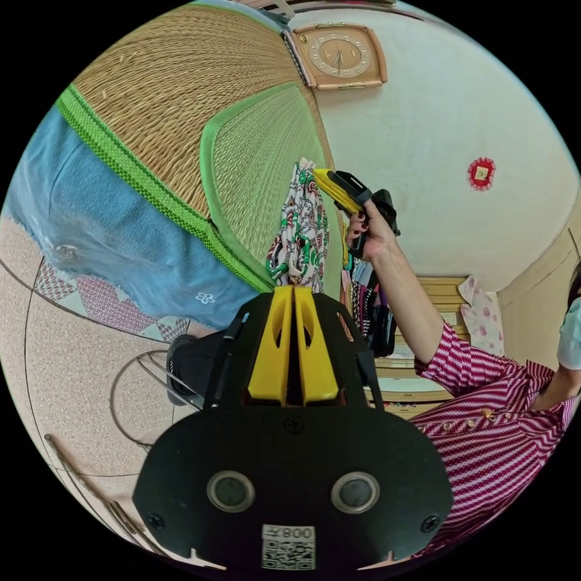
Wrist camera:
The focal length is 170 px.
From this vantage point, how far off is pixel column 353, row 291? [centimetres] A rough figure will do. 119cm.
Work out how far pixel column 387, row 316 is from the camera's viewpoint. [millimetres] 1530mm.
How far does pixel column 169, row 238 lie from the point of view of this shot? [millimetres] 121mm.
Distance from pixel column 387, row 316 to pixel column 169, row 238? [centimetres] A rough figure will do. 178cm.
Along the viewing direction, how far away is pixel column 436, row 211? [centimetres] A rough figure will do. 113cm.
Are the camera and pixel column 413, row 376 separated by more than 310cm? No.
